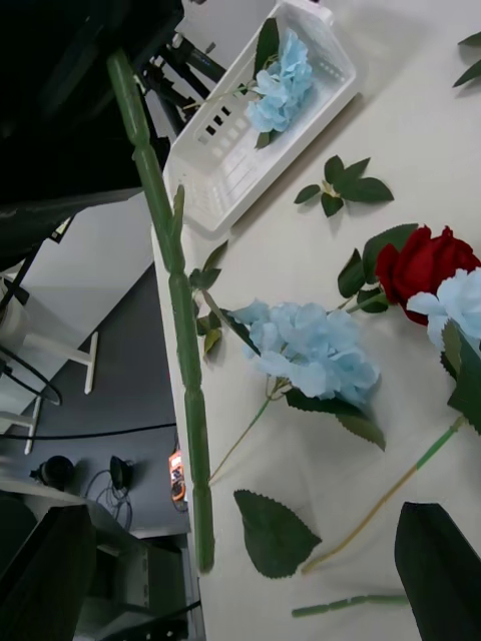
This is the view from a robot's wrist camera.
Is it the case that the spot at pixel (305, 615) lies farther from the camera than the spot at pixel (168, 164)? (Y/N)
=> N.
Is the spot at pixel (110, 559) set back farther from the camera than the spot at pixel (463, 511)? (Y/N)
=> Y.
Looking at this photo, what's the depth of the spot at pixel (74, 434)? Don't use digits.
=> Two hundred ninety-six centimetres.
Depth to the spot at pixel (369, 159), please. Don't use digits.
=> Fifty-two centimetres.
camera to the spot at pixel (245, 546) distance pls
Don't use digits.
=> Forty-two centimetres.
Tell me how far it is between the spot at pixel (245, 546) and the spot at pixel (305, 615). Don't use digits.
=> Ten centimetres.
